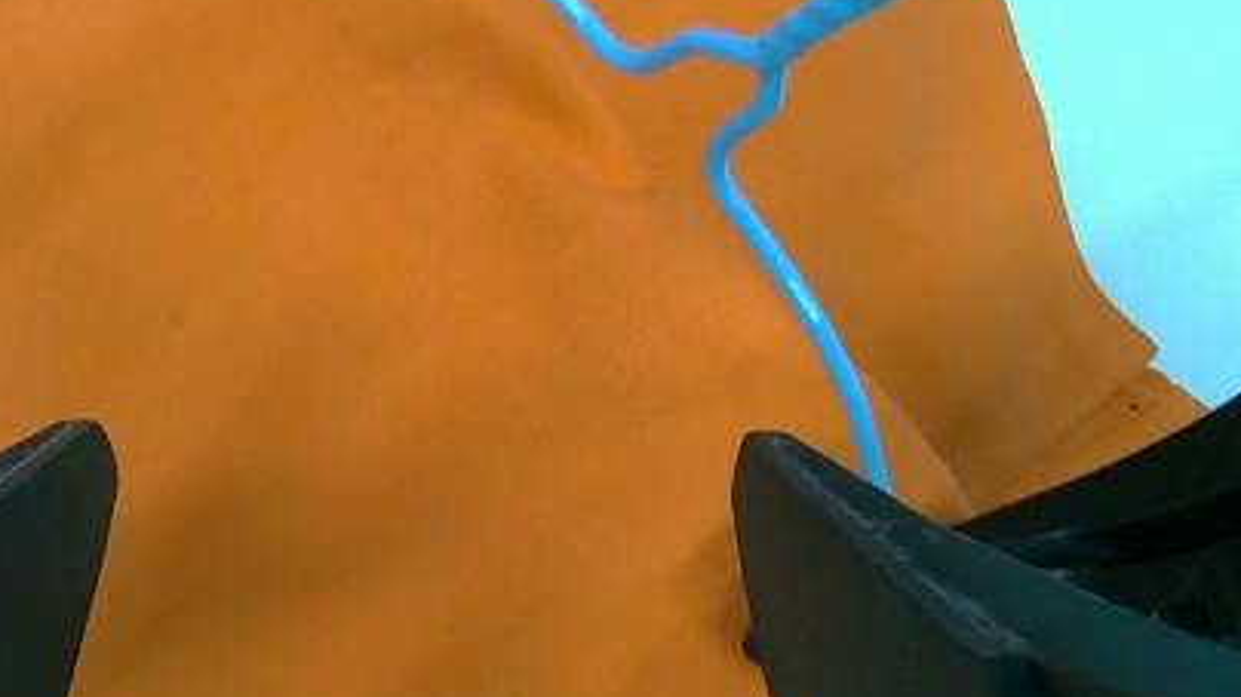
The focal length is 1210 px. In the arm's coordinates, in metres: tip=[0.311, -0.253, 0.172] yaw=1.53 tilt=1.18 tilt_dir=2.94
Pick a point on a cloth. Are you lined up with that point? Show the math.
Cloth: pixel (121, 99)
Where the gripper would land if it went straight down: (242, 532)
Offset right in the image ~ -0.034 m
Offset up in the image ~ 0.089 m
Image right, in the arm's axes = (cos(yaw), sin(yaw)) = (cos(1.53), sin(1.53)) = (0.041, 0.999)
Image up, in the arm's axes = (-sin(yaw), cos(yaw)) = (-0.999, 0.041)
Move = offset right * image right + offset up * image up = -0.034 * (0.041, 0.999) + 0.089 * (-0.999, 0.041) = (-0.090, -0.030) m
Goal = tip + move = (0.311, -0.253) + (-0.090, -0.030) = (0.221, -0.283) m
Distance to move = sqrt((-0.090)**2 + (-0.030)**2) = 0.095 m
Lined up (within 0.02 m)? 0.095 >= 0.02, so no
